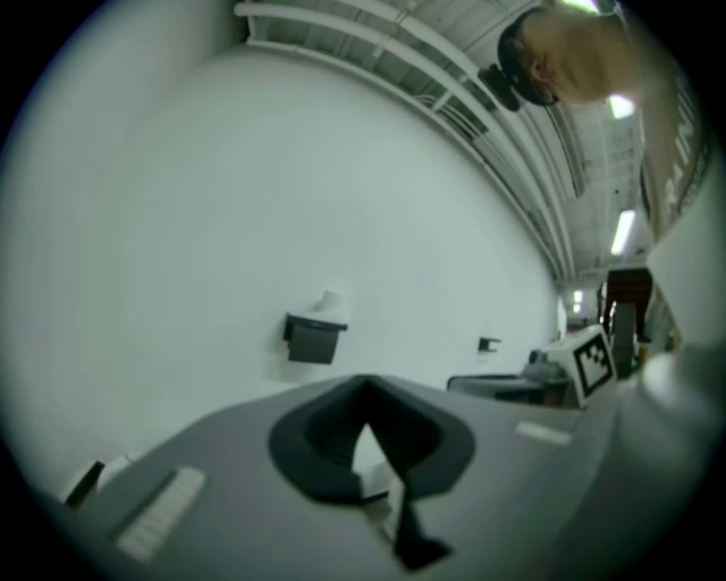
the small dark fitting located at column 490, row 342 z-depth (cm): 98.9
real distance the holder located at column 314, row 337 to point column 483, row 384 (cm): 40.6
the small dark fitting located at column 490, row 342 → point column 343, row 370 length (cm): 102.8
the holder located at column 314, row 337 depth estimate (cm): 44.8
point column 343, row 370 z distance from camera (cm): 57.9
